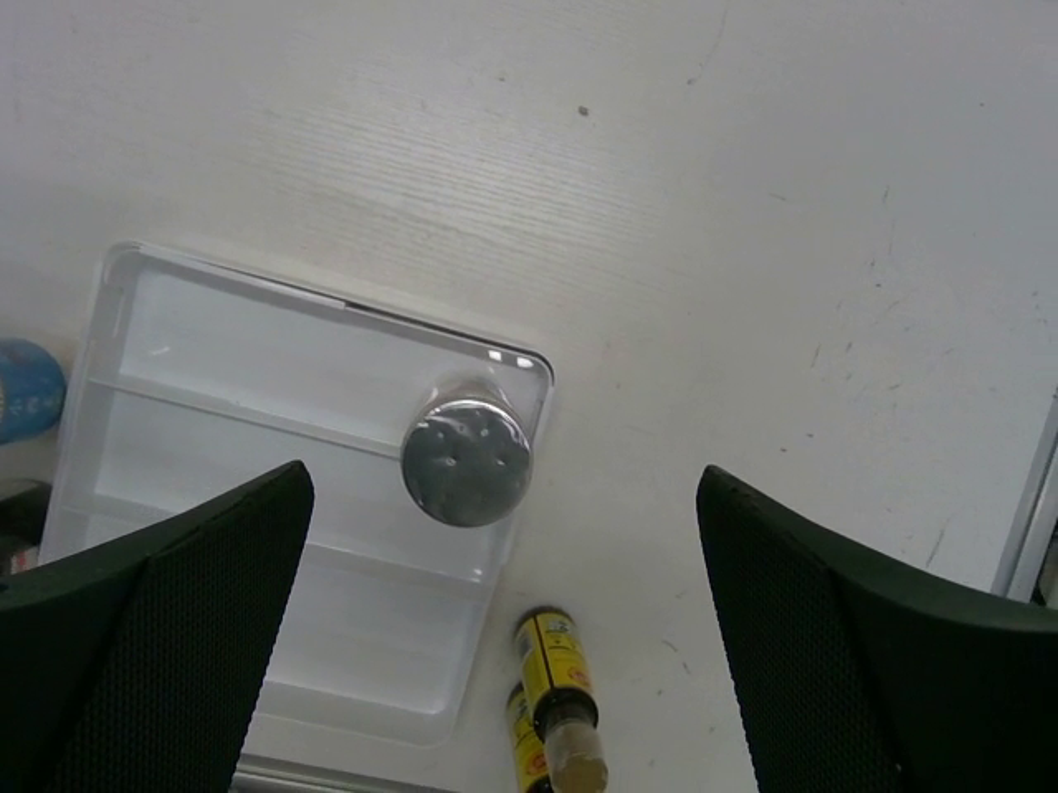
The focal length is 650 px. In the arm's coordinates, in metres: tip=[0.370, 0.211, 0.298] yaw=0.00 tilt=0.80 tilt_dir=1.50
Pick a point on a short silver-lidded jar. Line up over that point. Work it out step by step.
Short silver-lidded jar: at (468, 453)
Going straight down, the gripper lands at: (492, 418)
Error right in the image ≈ -0.010 m
Error up in the image ≈ -0.015 m
Image right, in the arm's axes = (cos(yaw), sin(yaw)) = (cos(0.00), sin(0.00)) = (1.000, 0.000)
Image up, in the arm's axes = (-sin(yaw), cos(yaw)) = (0.000, 1.000)
Move = error right × image right + error up × image up = -0.010 × (1.000, 0.000) + (-0.015) × (0.000, 1.000) = (-0.010, -0.015) m
Goal = tip + move = (0.370, 0.211) + (-0.010, -0.015) = (0.360, 0.196) m
Length of the move = √((-0.010)² + (-0.015)²) = 0.018 m
Lined up before the move (within 0.02 m)? 0.018 < 0.02, so yes
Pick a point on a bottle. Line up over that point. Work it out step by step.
Bottle: at (556, 681)
Going straight down, the gripper lands at: (492, 418)
Error right in the image ≈ 0.038 m
Error up in the image ≈ -0.154 m
Image right, in the arm's axes = (cos(yaw), sin(yaw)) = (cos(0.00), sin(0.00)) = (1.000, 0.000)
Image up, in the arm's axes = (-sin(yaw), cos(yaw)) = (0.000, 1.000)
Move = error right × image right + error up × image up = 0.038 × (1.000, 0.000) + (-0.154) × (0.000, 1.000) = (0.038, -0.154) m
Goal = tip + move = (0.370, 0.211) + (0.038, -0.154) = (0.408, 0.057) m
Length of the move = √(0.038² + (-0.154)²) = 0.159 m
Lined up before the move (within 0.02 m)? 0.159 ≥ 0.02, so no
